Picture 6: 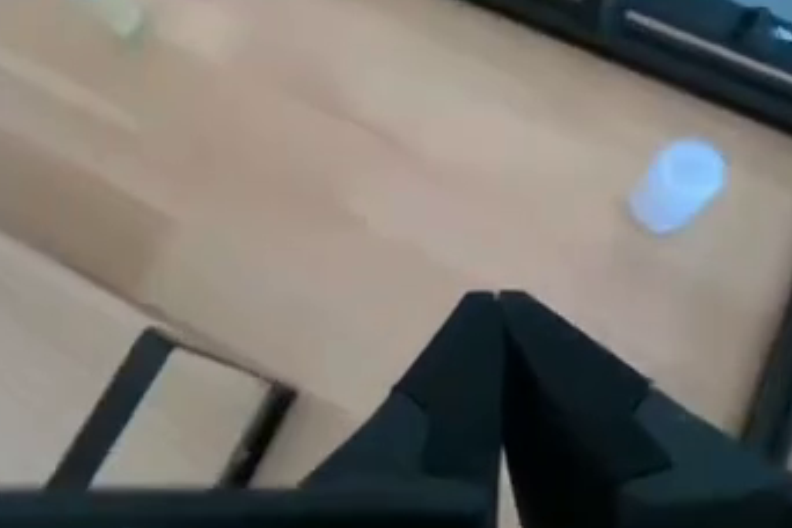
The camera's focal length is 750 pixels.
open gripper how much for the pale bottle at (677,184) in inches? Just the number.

1.3

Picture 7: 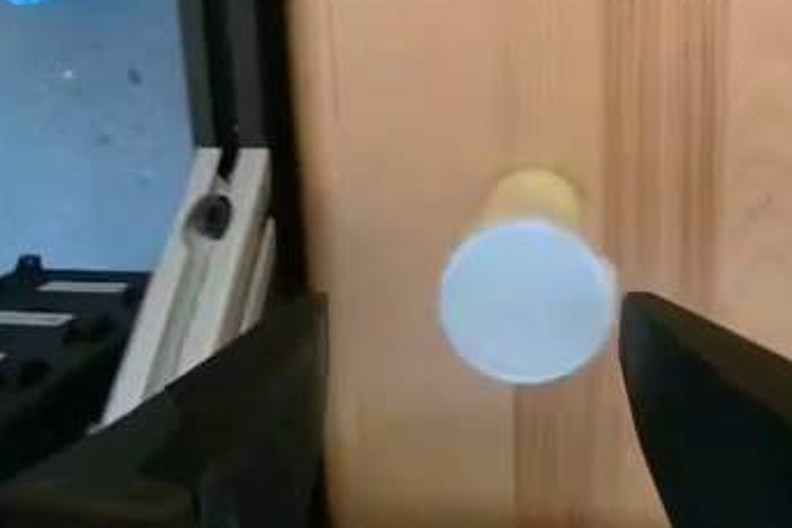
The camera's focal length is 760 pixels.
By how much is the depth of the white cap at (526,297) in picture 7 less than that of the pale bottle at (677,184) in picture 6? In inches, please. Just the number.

9.7

